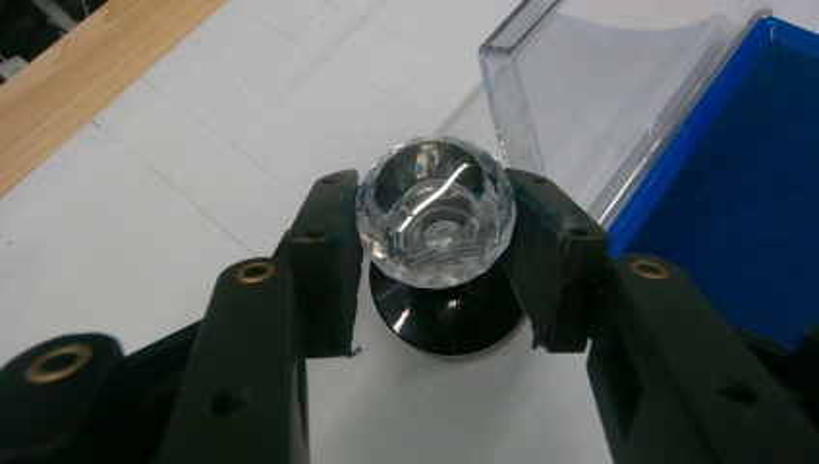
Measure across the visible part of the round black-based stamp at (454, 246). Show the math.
Physical size ≈ 3.1 cm
Edges: (367, 253), (506, 242)
Apparent size = sqrt((506 - 367)^2 + (253 - 242)^2) = 139 px
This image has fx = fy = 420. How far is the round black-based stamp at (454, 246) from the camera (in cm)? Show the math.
Distance from the camera = focal length * physical size / apparent size = 420 * 3.1 / 139 = 9.4 cm
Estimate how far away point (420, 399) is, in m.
0.139
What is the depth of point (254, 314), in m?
0.066
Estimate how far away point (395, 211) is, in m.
0.096
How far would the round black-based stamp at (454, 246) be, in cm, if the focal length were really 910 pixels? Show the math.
Distance from the camera = focal length * physical size / apparent size = 910 * 3.1 / 139 = 20.3 cm
